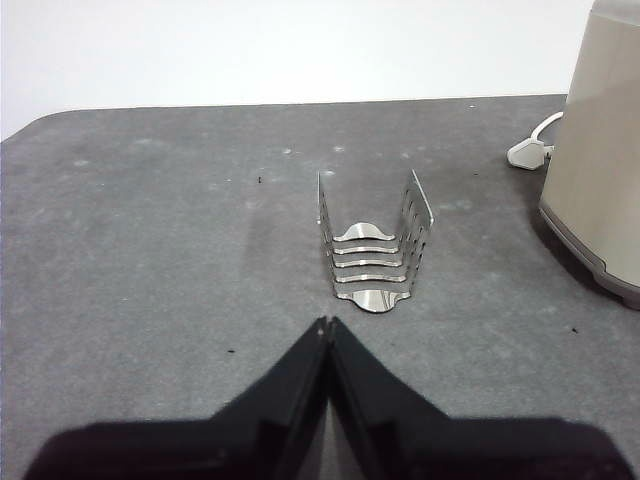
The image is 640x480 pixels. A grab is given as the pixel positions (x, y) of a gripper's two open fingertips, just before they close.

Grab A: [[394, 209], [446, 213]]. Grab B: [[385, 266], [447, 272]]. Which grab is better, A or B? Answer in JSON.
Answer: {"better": "A", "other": "misses"}

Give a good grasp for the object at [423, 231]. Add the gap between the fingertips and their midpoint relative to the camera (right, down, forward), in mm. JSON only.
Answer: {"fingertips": [[400, 212], [439, 213]], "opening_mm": 35, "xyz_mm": [84, -25, 414]}

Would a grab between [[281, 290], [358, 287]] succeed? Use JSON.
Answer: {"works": false, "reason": "misses"}

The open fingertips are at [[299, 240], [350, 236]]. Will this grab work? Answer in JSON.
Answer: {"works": true}

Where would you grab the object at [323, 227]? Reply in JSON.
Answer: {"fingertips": [[306, 238], [343, 237]]}

